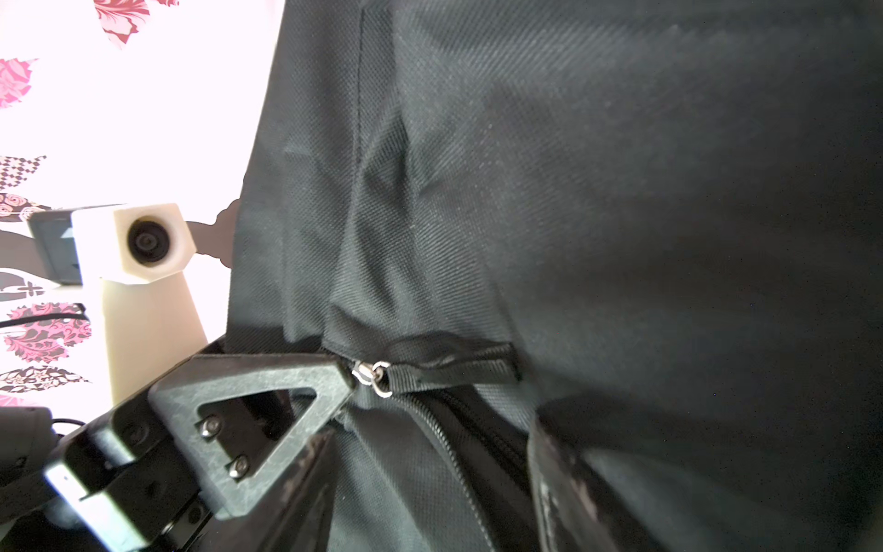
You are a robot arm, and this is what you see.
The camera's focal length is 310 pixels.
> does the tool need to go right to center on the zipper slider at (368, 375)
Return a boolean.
False
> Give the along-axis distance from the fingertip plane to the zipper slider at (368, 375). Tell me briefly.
Around 1.1 in to go.
